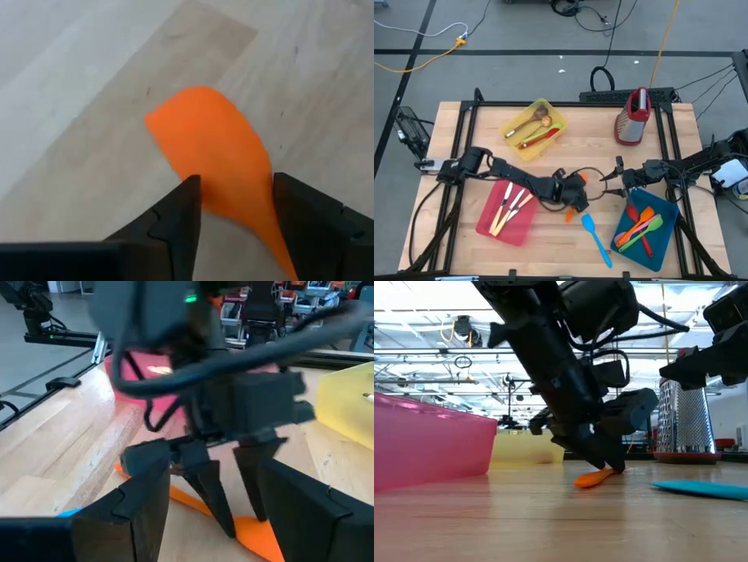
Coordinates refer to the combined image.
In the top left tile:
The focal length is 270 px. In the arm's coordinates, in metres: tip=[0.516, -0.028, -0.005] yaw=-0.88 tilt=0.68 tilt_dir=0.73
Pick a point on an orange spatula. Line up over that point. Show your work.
Orange spatula: pixel (220, 163)
Going straight down, the gripper lands at: (234, 182)
Offset right in the picture ≈ -0.006 m
Offset up in the picture ≈ 0.008 m
Picture right, in the arm's axes = (cos(yaw), sin(yaw)) = (cos(-0.88), sin(-0.88)) = (0.637, -0.771)
Picture up, in the arm's axes = (-sin(yaw), cos(yaw)) = (0.771, 0.637)
Move = offset right · picture right + offset up · picture up = -0.006 · (0.637, -0.771) + 0.008 · (0.771, 0.637) = (0.002, 0.010) m
Target = tip + move = (0.516, -0.028) + (0.002, 0.010) = (0.518, -0.018) m
Distance to move = √(0.002² + 0.010²) = 0.010 m
Lined up before the move (within 0.02 m)? 0.010 < 0.02, so yes
